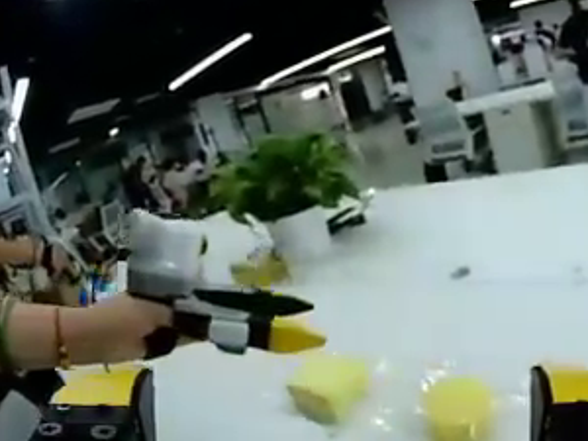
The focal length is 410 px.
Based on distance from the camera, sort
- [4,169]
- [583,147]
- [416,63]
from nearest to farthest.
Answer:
[4,169], [583,147], [416,63]

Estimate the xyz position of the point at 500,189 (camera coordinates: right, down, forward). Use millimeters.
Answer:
(553, -79, 1015)

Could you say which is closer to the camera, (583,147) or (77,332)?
(77,332)

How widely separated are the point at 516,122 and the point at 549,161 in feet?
1.485

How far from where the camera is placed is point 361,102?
527.2 centimetres

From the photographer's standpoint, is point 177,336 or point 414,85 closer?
point 177,336

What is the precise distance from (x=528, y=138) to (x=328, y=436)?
3.118 m

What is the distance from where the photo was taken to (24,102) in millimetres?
4253

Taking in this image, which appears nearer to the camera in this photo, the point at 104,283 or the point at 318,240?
the point at 318,240

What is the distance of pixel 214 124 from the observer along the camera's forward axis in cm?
534.8

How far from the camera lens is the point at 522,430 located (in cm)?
32.0

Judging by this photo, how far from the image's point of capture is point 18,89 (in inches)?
149.19

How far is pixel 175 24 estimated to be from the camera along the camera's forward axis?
4.170 m

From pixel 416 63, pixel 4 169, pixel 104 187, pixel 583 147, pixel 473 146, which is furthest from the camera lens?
pixel 104 187

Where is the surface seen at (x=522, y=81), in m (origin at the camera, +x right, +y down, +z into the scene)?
(3.045, -1.855, 4.737)

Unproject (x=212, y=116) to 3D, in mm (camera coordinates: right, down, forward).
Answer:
(-1100, -1364, 5337)

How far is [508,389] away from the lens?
38.1cm

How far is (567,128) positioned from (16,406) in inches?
134.77

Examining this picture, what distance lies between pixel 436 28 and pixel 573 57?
3122 millimetres

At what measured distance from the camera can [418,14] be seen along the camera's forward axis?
16.208 ft

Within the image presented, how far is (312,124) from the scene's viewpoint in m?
5.269

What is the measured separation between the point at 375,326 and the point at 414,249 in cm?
28.5

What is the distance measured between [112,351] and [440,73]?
5.506 metres
